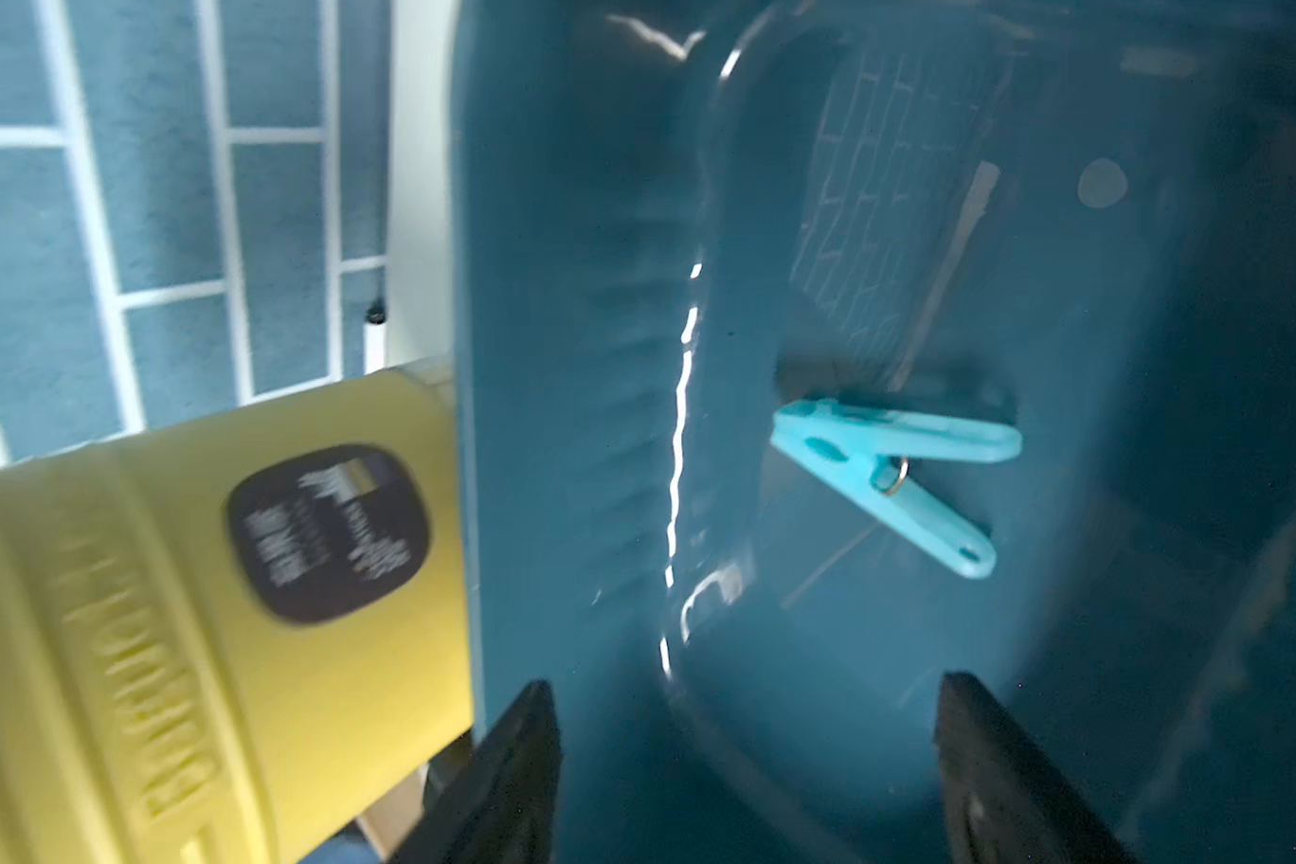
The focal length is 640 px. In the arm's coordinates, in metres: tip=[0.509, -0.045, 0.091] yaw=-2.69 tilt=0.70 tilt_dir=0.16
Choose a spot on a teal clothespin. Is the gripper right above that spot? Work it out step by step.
Teal clothespin: at (894, 474)
Spot straight below the gripper: (921, 515)
Error right in the image ≈ -0.007 m
Error up in the image ≈ 0.006 m
Image right, in the arm's axes = (cos(yaw), sin(yaw)) = (cos(-2.69), sin(-2.69)) = (-0.900, -0.436)
Image up, in the arm's axes = (-sin(yaw), cos(yaw)) = (0.436, -0.900)
Move = error right * image right + error up * image up = -0.007 * (-0.900, -0.436) + 0.006 * (0.436, -0.900) = (0.009, -0.002) m
New position = tip + move = (0.509, -0.045) + (0.009, -0.002) = (0.518, -0.047) m
Length of the move = sqrt(0.009^2 + (-0.002)^2) = 0.009 m
Lined up (within 0.02 m)? 0.009 < 0.02, so yes
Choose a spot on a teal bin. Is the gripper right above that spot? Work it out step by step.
Teal bin: at (565, 242)
Spot straight below the gripper: (921, 515)
Error right in the image ≈ -0.071 m
Error up in the image ≈ 0.055 m
Image right, in the arm's axes = (cos(yaw), sin(yaw)) = (cos(-2.69), sin(-2.69)) = (-0.900, -0.436)
Image up, in the arm's axes = (-sin(yaw), cos(yaw)) = (0.436, -0.900)
Move = error right * image right + error up * image up = -0.071 * (-0.900, -0.436) + 0.055 * (0.436, -0.900) = (0.088, -0.019) m
New position = tip + move = (0.509, -0.045) + (0.088, -0.019) = (0.597, -0.064) m
Length of the move = sqrt(0.088^2 + (-0.019)^2) = 0.090 m
Lined up (within 0.02 m)? 0.090 >= 0.02, so no
